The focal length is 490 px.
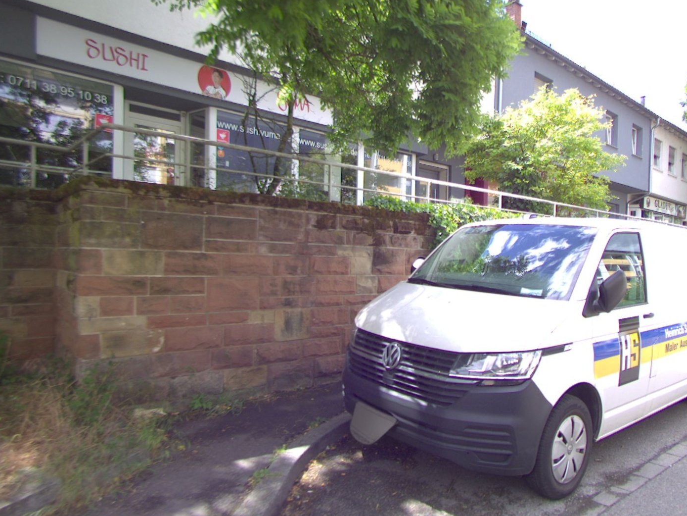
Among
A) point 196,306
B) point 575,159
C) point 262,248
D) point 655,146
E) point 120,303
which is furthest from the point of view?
point 655,146

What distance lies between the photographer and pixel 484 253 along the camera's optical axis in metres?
5.22

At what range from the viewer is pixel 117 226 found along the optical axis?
4.06 metres

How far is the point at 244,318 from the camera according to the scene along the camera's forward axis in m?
4.70

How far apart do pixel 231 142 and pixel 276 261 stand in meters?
1.15

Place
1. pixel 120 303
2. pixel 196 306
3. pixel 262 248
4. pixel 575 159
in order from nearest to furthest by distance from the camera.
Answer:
pixel 120 303 → pixel 196 306 → pixel 262 248 → pixel 575 159

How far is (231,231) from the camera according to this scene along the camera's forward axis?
4596mm

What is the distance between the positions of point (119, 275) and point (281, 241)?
1.47m

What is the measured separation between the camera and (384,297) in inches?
161

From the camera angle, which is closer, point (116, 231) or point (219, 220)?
point (116, 231)

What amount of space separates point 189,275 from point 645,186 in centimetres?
2065

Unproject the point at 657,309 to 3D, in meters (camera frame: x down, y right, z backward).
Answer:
(0.41, 2.62, -3.88)

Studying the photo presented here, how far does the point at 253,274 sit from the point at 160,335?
97 cm

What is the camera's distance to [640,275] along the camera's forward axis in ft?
13.0

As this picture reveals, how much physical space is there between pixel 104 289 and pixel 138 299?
0.86 ft

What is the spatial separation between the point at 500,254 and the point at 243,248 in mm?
2715

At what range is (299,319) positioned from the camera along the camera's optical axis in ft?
16.5

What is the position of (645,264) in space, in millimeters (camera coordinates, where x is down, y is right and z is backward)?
(51, 2525, -3903)

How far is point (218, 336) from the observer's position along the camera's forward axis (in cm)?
453

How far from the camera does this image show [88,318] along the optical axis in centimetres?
395

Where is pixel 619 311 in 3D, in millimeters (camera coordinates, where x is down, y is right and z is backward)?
(383, 2055, -3485)

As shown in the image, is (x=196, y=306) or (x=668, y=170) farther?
(x=668, y=170)

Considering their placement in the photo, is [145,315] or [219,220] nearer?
[145,315]
